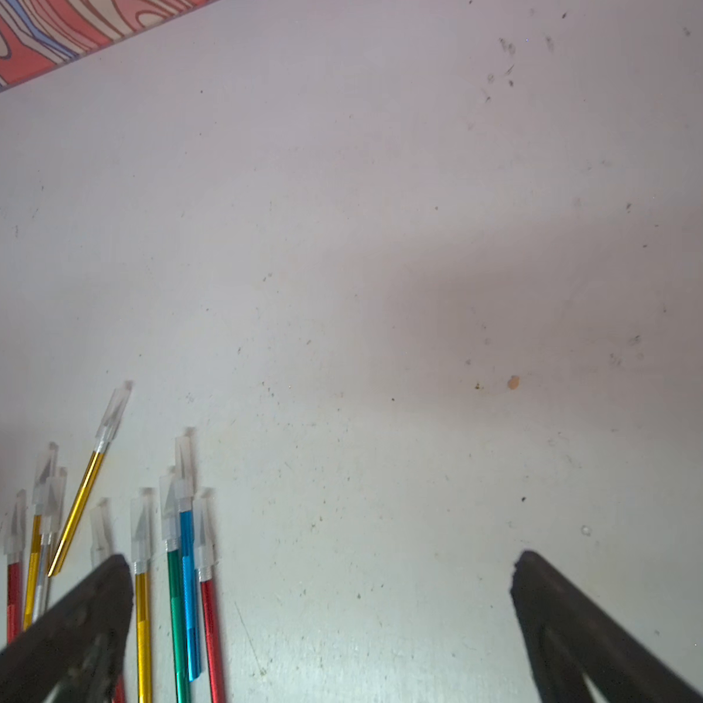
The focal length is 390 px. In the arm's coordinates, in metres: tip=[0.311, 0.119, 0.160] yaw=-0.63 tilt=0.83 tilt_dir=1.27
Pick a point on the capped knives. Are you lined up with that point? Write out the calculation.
Capped knives: pixel (174, 608)
Where the gripper would land, going straight down: (411, 523)
Offset right in the image ≈ -0.158 m
Offset up in the image ≈ -0.055 m
Image right, in the arm's axes = (cos(yaw), sin(yaw)) = (cos(-0.63), sin(-0.63)) = (0.808, -0.589)
Image up, in the arm's axes = (-sin(yaw), cos(yaw)) = (0.589, 0.808)
Move = offset right * image right + offset up * image up = -0.158 * (0.808, -0.589) + (-0.055) * (0.589, 0.808) = (-0.160, 0.049) m
Target = tip + move = (0.311, 0.119) + (-0.160, 0.049) = (0.151, 0.168) m
Distance to move = sqrt((-0.160)^2 + 0.049^2) = 0.167 m
Lined up (within 0.02 m)? 0.167 >= 0.02, so no
